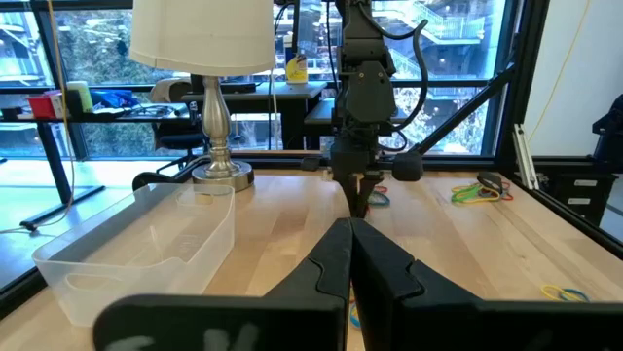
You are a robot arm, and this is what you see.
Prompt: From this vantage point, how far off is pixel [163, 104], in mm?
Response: 2487

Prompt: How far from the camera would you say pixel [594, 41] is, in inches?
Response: 25.6

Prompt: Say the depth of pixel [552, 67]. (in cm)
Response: 66.7

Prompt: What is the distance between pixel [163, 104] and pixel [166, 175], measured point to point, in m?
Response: 2.114

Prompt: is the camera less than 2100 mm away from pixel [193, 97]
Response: yes

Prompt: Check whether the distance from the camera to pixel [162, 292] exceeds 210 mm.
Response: yes

